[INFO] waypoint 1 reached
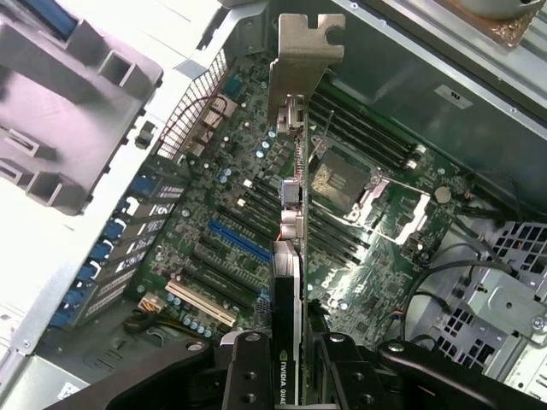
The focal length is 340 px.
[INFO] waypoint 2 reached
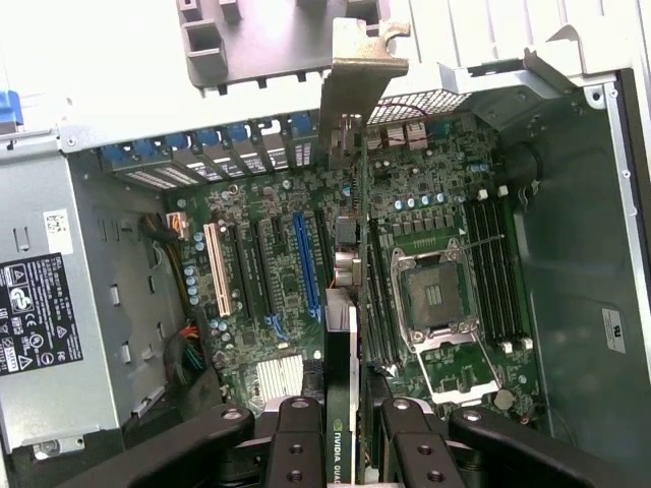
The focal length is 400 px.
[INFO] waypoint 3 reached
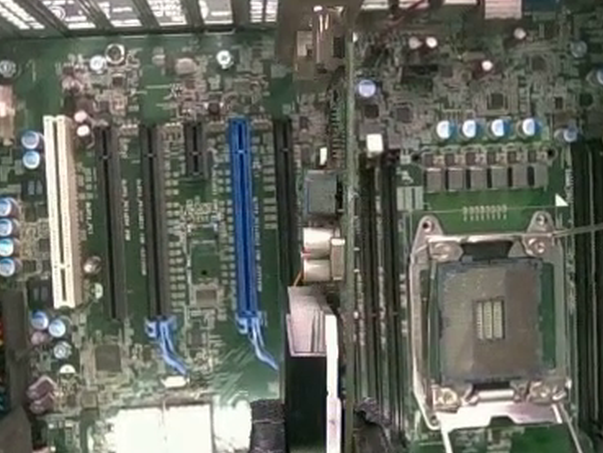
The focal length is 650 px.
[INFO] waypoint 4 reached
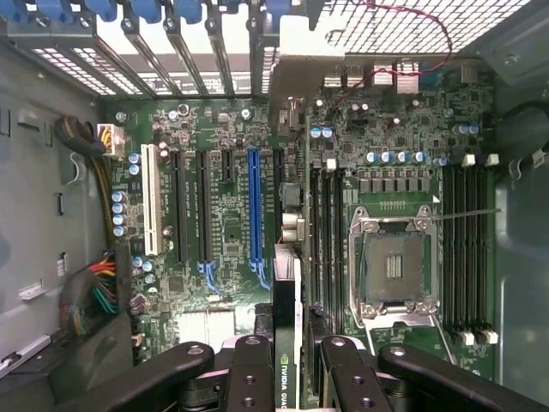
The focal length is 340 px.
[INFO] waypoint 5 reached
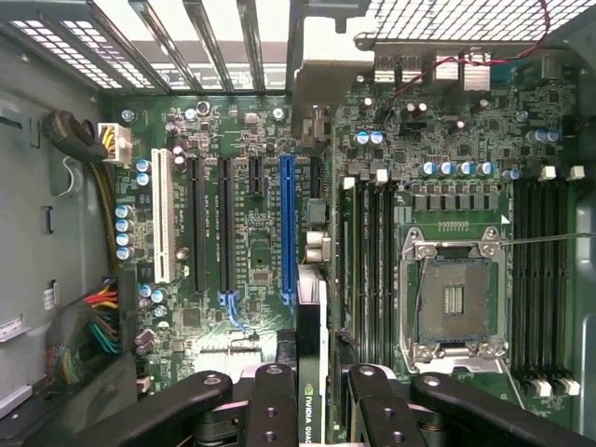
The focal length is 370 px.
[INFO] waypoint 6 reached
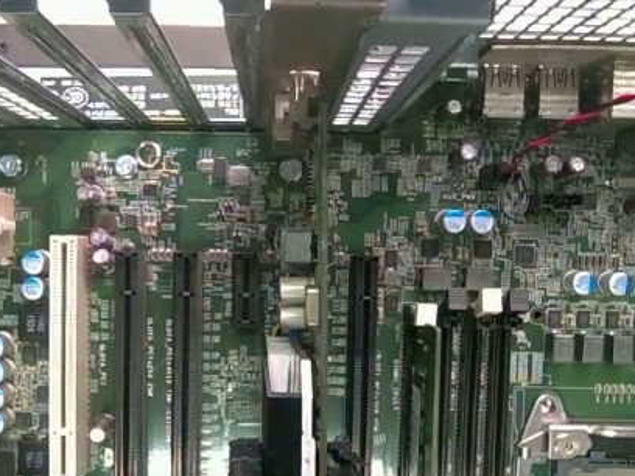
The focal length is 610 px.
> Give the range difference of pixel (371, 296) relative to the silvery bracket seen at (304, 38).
around 0.093 meters
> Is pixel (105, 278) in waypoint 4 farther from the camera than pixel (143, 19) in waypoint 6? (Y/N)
Y
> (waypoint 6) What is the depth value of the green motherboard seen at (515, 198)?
around 0.221 meters
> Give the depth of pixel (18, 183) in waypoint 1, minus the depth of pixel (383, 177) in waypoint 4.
0.083 meters
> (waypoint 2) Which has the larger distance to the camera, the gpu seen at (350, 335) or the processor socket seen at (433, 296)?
the processor socket
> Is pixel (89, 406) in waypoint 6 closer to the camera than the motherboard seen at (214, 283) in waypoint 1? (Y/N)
Y
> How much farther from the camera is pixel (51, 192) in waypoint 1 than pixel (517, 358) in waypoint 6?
0.149 meters
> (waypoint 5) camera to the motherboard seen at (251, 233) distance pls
around 0.249 meters
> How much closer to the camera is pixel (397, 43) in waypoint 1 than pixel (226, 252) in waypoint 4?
0.039 meters
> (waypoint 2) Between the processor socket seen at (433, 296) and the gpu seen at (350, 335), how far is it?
around 0.273 meters
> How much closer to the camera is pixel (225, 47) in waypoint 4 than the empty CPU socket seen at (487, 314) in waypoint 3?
0.125 meters
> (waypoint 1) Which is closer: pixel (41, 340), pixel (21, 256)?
pixel (41, 340)
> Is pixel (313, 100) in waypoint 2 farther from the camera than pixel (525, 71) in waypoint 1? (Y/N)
N
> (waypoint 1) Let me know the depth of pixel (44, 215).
around 0.393 meters
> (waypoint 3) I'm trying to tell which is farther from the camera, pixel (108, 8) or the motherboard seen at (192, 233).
the motherboard seen at (192, 233)
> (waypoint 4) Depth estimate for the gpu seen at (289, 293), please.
around 0.127 meters
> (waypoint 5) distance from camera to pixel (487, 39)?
around 0.213 meters
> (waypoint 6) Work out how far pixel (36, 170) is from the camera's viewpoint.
around 0.210 meters
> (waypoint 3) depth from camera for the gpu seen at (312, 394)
around 0.128 meters
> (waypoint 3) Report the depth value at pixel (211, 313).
around 0.302 meters
